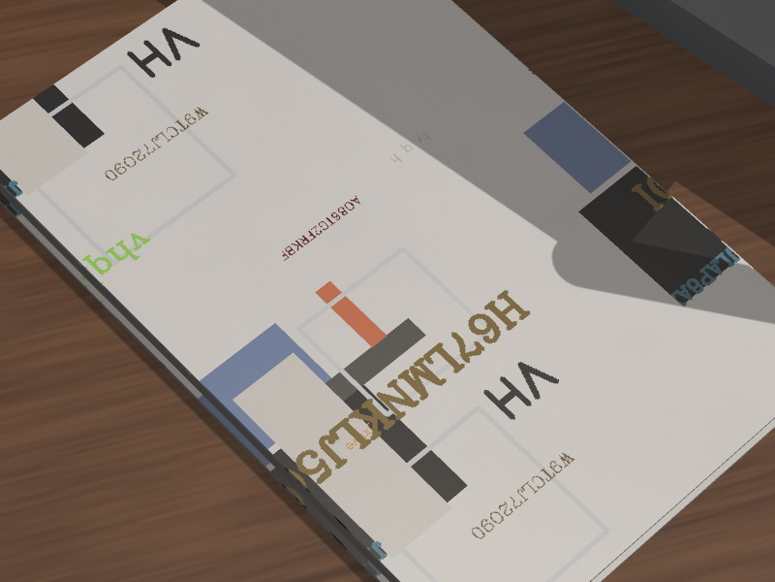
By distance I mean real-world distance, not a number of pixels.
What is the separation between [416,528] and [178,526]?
0.05 meters

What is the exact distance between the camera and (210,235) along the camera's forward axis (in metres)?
0.59

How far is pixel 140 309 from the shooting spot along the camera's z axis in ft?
1.90

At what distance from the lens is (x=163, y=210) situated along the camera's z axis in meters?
0.59

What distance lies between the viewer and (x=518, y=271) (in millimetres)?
594

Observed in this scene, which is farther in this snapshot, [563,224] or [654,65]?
[654,65]

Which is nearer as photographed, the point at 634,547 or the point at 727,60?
the point at 634,547

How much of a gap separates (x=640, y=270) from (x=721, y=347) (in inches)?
1.05

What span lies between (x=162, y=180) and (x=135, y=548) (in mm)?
90

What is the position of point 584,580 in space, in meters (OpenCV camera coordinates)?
(0.043, 0.063, 0.555)

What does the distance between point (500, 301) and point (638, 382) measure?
1.45 inches

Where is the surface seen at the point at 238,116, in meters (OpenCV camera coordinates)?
(-0.035, -0.041, 0.608)

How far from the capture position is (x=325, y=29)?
2.046 ft

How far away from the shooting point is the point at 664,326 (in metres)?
0.59

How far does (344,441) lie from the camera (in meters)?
0.57

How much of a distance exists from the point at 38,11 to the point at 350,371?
0.13 m

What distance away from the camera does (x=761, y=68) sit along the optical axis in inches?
24.82

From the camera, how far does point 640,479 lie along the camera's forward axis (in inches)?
22.40

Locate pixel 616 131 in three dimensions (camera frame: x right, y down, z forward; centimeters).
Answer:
(5.6, -3.9, 62.9)

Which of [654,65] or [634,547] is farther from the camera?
[654,65]

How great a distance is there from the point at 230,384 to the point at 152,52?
9.2 centimetres
